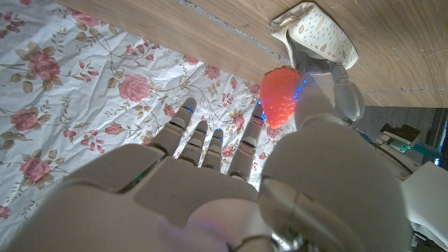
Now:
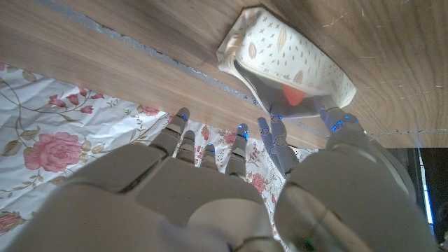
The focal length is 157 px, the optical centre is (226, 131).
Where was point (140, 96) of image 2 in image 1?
[188, 48]
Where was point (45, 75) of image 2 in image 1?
[122, 29]
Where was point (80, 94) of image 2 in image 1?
[144, 44]
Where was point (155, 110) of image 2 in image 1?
[196, 60]
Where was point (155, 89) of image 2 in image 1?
[202, 43]
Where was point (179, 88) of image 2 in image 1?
[222, 43]
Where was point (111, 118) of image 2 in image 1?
[166, 65]
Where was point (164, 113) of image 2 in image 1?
[202, 63]
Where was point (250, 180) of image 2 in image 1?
[267, 126]
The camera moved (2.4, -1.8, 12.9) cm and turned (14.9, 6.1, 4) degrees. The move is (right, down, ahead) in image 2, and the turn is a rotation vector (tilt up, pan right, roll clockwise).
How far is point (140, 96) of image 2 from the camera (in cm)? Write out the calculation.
Match in image 1: (188, 48)
Lens distortion: small, but non-square pixels can throw off triangulation
Depth by eye ~ 36.7 cm
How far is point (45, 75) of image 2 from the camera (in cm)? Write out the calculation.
Match in image 1: (122, 29)
Lens distortion: small, but non-square pixels can throw off triangulation
Depth by eye ~ 32.5 cm
